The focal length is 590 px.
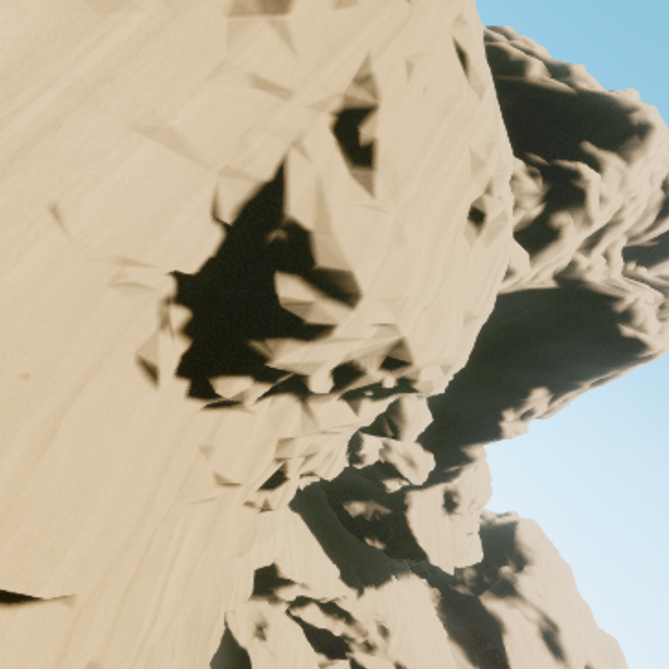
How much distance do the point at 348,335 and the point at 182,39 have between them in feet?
21.6

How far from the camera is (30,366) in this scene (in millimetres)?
8262

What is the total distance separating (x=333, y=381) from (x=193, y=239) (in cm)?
498

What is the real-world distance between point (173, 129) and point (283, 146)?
272 cm

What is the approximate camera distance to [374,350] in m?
13.5

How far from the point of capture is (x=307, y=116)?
10.9m

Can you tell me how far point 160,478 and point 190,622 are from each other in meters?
8.73

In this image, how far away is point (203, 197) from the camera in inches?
404

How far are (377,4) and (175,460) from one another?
9.47 meters

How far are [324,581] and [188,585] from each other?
110 ft

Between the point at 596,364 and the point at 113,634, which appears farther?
the point at 596,364

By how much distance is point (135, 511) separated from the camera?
34.5 ft

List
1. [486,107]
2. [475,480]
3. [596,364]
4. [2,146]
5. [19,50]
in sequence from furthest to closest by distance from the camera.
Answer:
[475,480]
[596,364]
[486,107]
[2,146]
[19,50]

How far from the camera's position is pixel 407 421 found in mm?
26265

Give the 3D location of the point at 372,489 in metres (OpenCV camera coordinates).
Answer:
(3.48, 13.25, 53.00)

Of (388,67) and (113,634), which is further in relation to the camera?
(388,67)

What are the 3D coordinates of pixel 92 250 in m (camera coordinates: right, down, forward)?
(-3.54, -1.28, 8.75)

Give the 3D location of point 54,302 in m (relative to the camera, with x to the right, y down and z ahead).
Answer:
(-3.90, -0.50, 8.41)

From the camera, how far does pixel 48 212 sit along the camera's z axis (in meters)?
7.91

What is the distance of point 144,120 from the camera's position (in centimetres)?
814

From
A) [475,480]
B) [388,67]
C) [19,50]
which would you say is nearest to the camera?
[19,50]

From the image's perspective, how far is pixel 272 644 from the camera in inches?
1493

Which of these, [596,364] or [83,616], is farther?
[596,364]
